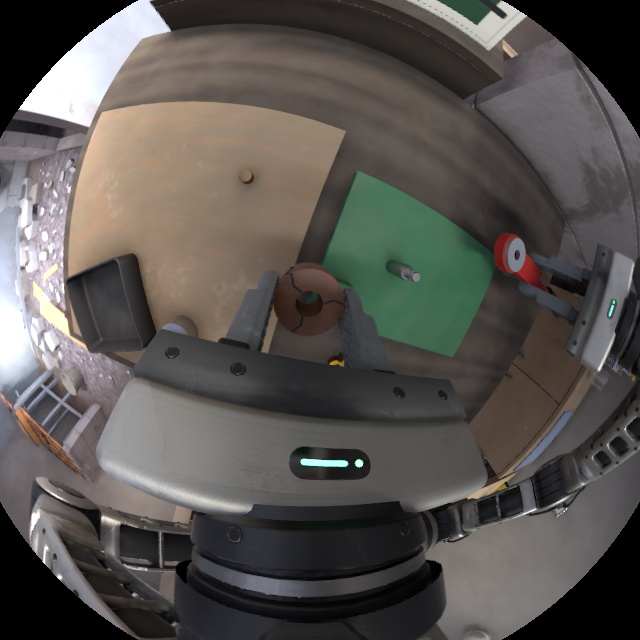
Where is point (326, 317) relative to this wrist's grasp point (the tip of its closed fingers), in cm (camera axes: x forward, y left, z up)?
(-1.1, -1.2, -1.8)

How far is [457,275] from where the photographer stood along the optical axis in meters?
0.247

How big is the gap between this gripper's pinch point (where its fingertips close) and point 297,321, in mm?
25

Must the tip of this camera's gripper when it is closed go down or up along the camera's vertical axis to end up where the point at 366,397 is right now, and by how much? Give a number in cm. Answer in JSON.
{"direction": "down", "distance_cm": 4.2}

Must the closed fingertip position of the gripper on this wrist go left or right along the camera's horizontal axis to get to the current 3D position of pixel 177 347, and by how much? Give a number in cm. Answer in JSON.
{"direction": "left", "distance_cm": 3.4}

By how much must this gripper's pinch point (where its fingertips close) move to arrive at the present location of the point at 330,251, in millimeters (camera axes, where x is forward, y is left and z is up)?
(73, -19, 52)

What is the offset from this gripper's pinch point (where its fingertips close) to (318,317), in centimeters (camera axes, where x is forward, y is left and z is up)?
(-1.2, -0.7, -1.8)

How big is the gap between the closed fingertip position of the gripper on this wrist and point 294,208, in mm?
117

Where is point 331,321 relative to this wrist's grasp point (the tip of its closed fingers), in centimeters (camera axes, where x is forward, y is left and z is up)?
(-1.0, -1.5, -2.0)

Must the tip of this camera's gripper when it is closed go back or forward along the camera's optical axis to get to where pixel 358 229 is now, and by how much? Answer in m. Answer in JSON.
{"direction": "forward", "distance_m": 0.066}

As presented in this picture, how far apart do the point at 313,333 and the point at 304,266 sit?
43 millimetres

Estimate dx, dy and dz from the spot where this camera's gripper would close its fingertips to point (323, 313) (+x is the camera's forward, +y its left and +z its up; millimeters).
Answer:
(-13, -10, -15)

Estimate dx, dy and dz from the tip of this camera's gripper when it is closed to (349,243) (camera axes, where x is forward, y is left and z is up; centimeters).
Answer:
(7.1, -3.9, 6.1)

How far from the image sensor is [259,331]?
3.60 inches

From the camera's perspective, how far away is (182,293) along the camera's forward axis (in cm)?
23.3

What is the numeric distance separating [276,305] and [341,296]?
4.0 cm

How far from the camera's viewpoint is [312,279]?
0.130 meters

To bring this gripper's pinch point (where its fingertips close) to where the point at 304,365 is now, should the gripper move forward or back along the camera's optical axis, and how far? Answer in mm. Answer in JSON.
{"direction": "back", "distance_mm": 85}

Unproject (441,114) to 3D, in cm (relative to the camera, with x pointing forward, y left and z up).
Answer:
(17.4, -16.4, 27.8)

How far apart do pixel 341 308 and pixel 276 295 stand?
0.041 metres
